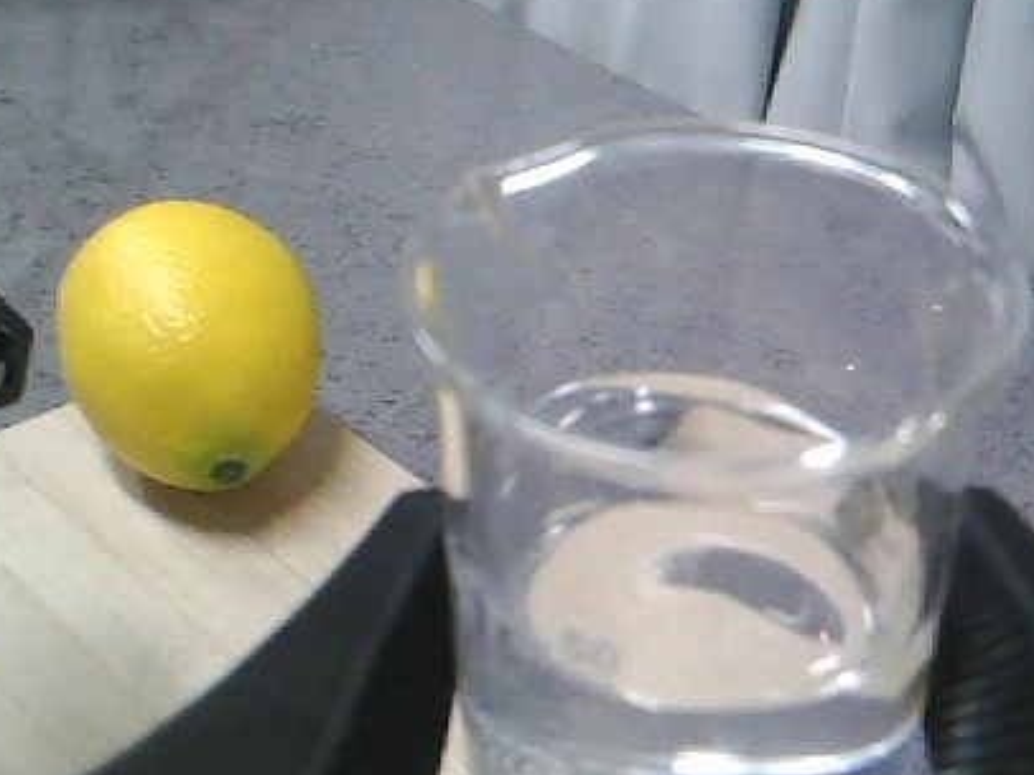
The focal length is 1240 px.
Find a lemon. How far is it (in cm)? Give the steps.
Position in the image: (184, 307)
Edge pixels: (188, 202), (188, 488)
Size in the image = 488 - 202 = 286 px
Actual size ≈ 7.7 cm
Depth = focal length * actual size / size in the image = 1240 * 7.7 / 286 = 33.4 cm
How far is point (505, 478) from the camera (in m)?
0.087
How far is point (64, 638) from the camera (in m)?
0.291
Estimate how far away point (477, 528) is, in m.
0.095
